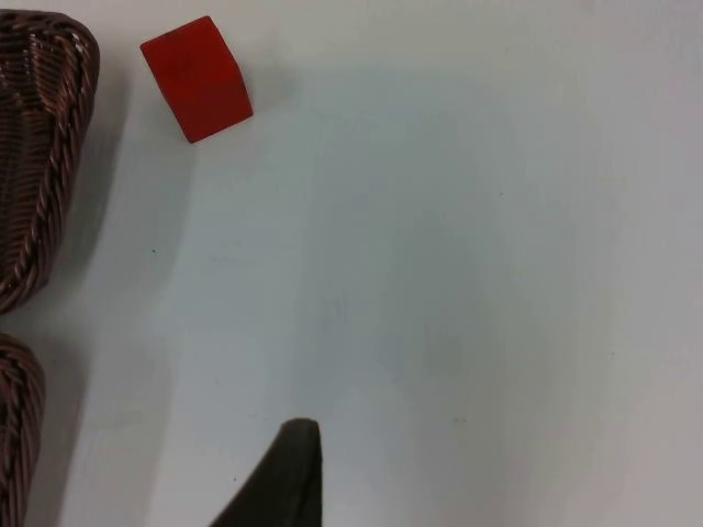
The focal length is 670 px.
the red cube depth estimate = 41.5 cm
width of the red cube = 4.9 cm
